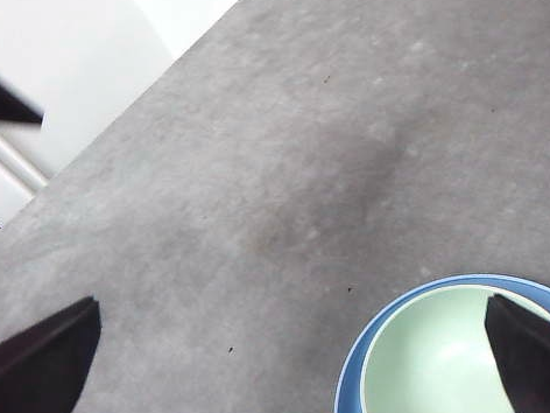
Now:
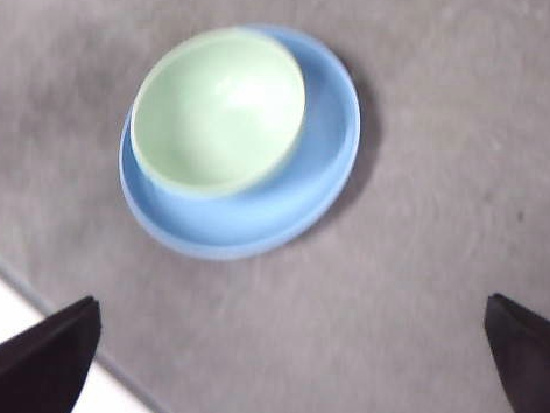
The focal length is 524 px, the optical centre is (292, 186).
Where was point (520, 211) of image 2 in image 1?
out of view
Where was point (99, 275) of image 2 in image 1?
out of view
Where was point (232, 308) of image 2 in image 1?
out of view
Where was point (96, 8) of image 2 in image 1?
[195, 222]
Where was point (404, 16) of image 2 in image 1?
[467, 218]
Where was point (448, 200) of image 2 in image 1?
hidden
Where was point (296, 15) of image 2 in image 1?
[366, 220]
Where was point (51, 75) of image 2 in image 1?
[152, 280]
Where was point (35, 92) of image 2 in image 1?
[137, 296]
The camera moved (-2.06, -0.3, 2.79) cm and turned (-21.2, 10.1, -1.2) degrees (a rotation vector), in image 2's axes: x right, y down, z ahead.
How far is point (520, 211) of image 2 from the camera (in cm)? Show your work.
Match in image 1: out of view, so can't triangulate
Estimated depth: about 36.4 cm
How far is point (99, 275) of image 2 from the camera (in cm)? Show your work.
Match in image 1: out of view, so can't triangulate
Estimated depth: about 42.5 cm
